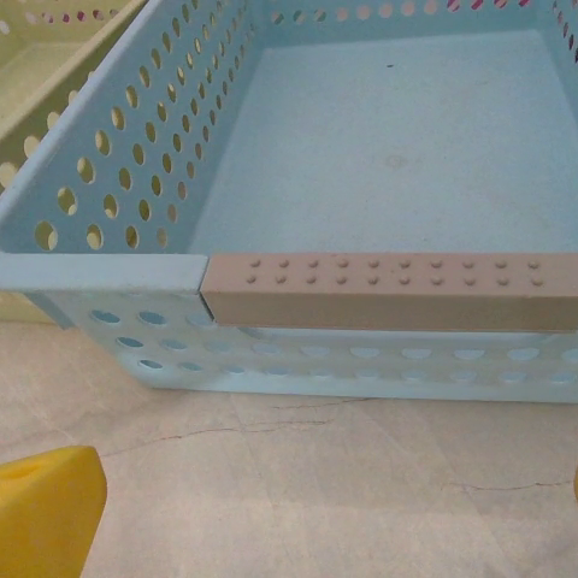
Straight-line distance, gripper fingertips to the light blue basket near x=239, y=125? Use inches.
9.3 inches.
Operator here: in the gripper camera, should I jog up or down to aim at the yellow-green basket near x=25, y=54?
Up.
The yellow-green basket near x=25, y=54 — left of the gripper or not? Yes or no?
Yes.
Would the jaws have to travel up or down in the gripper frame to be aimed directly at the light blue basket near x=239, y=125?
Up.
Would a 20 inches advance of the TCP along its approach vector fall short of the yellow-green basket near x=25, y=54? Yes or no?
No.
